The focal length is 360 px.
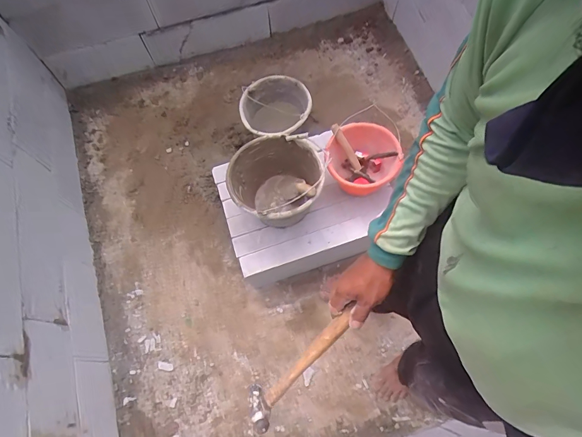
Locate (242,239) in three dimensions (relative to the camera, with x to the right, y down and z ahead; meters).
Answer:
(-0.166, 0.071, 1.250)

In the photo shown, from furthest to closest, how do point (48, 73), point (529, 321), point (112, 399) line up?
point (48, 73) > point (112, 399) > point (529, 321)

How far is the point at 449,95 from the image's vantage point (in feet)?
1.400

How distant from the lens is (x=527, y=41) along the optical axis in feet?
0.804

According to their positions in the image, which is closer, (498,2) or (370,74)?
(498,2)

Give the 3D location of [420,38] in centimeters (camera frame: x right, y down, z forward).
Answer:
(55.9, -78.0, 157.3)

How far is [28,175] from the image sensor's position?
1.230 meters

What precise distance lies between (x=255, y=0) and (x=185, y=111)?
622mm

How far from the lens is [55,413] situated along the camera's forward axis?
38.06 inches

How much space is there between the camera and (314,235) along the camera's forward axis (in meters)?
1.226

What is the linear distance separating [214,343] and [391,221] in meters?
0.969

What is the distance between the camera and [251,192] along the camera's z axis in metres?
1.238

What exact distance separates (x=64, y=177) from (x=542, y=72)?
1.607m

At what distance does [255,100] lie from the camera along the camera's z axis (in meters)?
1.451

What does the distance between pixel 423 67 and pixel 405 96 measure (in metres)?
0.157

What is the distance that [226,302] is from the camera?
1.352 meters

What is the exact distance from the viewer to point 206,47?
6.052 ft

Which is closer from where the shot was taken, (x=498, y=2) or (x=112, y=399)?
(x=498, y=2)

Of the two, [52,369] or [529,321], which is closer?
[529,321]

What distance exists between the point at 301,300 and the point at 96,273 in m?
0.788

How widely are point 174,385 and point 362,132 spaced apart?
3.502 feet

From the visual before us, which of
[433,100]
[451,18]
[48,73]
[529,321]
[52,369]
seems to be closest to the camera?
[529,321]

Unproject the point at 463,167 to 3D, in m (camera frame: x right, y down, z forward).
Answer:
(0.229, -0.068, 0.483)
